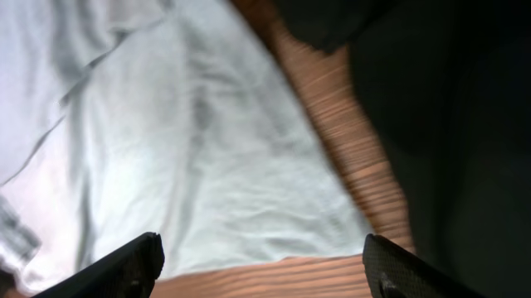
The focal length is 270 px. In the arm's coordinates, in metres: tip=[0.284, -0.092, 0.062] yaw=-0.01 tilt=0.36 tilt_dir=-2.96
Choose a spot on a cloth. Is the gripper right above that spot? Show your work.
Cloth: pixel (177, 156)
Spot straight below the gripper: (307, 152)
Offset right in the picture ~ -0.095 m
Offset up in the picture ~ -0.024 m
Picture right, in the arm's axes = (cos(yaw), sin(yaw)) = (cos(-0.01), sin(-0.01)) = (1.000, -0.010)
Picture up, in the arm's axes = (-sin(yaw), cos(yaw)) = (0.010, 1.000)
Move = offset right * picture right + offset up * picture up = -0.095 * (1.000, -0.010) + (-0.024) * (0.010, 1.000) = (-0.095, -0.023) m
Target = tip + move = (0.284, -0.092) + (-0.095, -0.023) = (0.189, -0.115) m
Distance to move = sqrt((-0.095)**2 + (-0.023)**2) = 0.098 m
Lined up (within 0.02 m)? 0.098 >= 0.02, so no
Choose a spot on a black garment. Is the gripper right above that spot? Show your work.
Black garment: pixel (441, 50)
Spot straight below the gripper: (307, 152)
Offset right in the picture ~ 0.048 m
Offset up in the picture ~ 0.061 m
Picture right, in the arm's axes = (cos(yaw), sin(yaw)) = (cos(-0.01), sin(-0.01)) = (1.000, -0.010)
Picture up, in the arm's axes = (-sin(yaw), cos(yaw)) = (0.010, 1.000)
Move = offset right * picture right + offset up * picture up = 0.048 * (1.000, -0.010) + 0.061 * (0.010, 1.000) = (0.049, 0.061) m
Target = tip + move = (0.284, -0.092) + (0.049, 0.061) = (0.333, -0.031) m
Distance to move = sqrt(0.049**2 + 0.061**2) = 0.078 m
Lined up (within 0.02 m)? 0.078 >= 0.02, so no
